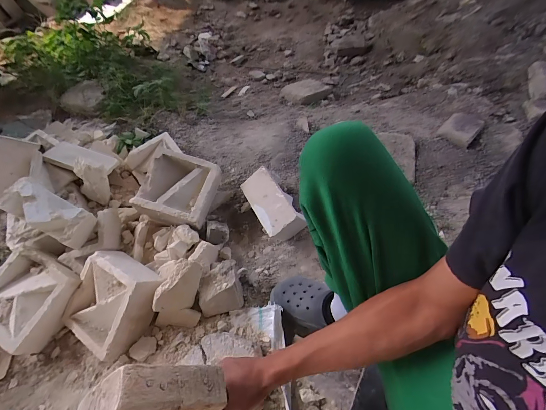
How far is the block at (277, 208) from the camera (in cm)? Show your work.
Edges: (253, 173), (292, 236)
True span ≈ 22.8 cm
Span in pixels = √((292 - 253)² + (236 - 173)²) = 74 px
Focal length ≈ 280 px
Distance from the camera = focal length × true span / span in pixels = 280 × 22.8 / 74 = 86.3 cm
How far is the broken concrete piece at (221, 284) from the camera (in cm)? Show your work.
Edges: (221, 261), (233, 310)
True span ≈ 13.2 cm
Span in pixels = √((233 - 221)² + (310 - 261)²) = 50 px
Distance from the camera = focal length × true span / span in pixels = 280 × 13.2 / 50 = 73.9 cm
